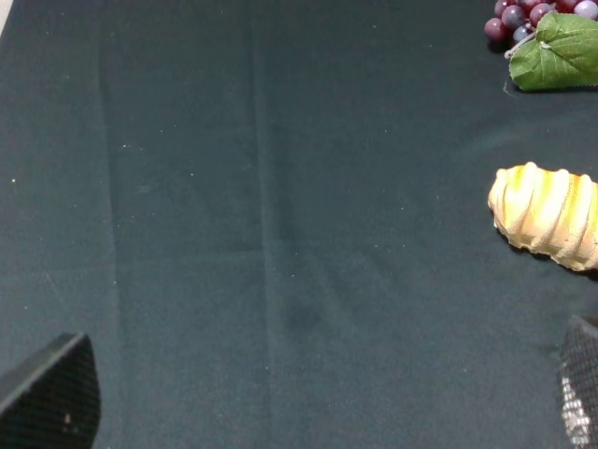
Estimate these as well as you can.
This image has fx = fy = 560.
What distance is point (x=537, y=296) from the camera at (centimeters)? 38.8 cm
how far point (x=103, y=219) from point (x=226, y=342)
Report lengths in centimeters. 13.7 cm
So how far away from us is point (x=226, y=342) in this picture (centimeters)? 37.5 cm
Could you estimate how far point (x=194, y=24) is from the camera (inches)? 20.9 in
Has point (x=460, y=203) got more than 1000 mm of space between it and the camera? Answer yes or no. No
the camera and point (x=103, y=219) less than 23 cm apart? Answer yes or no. No
